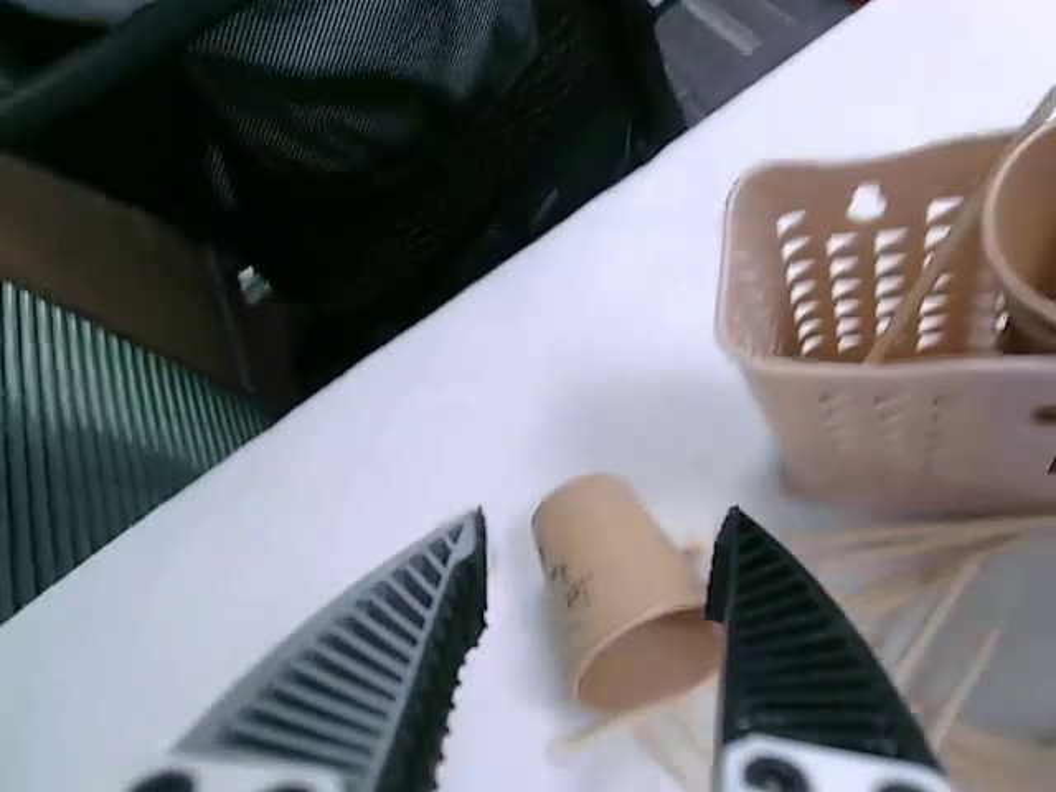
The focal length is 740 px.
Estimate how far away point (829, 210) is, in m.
0.251
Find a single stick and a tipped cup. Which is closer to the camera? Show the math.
Single stick: at (933, 273), depth ~ 24.3 cm
Tipped cup: at (619, 596), depth ~ 28.7 cm
Compare the depths: 24.3 < 28.7
Closer to the camera: single stick
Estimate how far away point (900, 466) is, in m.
0.273
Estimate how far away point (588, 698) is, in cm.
31.4
